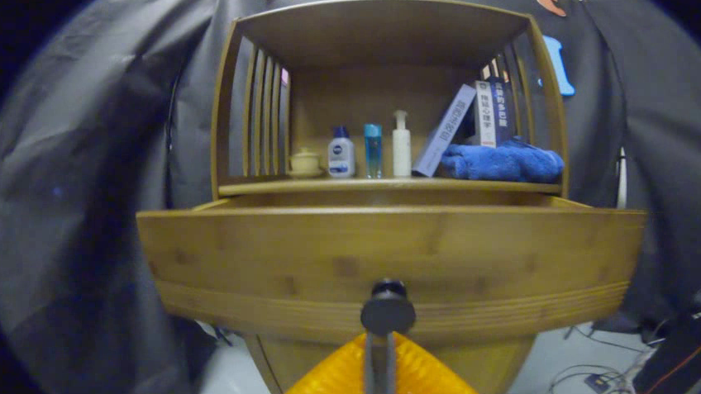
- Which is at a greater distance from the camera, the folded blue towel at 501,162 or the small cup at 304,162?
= small cup
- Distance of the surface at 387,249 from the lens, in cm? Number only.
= 14.5
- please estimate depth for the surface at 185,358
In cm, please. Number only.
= 53.0
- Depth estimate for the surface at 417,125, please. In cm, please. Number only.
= 68.3
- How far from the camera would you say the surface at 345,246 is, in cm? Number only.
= 14.8
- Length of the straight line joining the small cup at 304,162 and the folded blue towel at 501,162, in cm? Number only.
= 42.8
